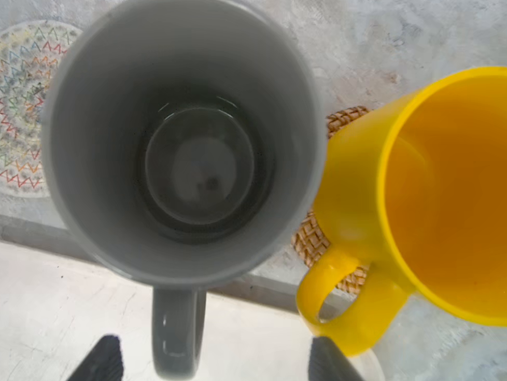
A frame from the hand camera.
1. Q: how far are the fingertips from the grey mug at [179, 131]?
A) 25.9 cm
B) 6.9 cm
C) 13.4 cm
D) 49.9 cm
C)
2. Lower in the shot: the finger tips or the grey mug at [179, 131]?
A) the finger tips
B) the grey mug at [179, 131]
A)
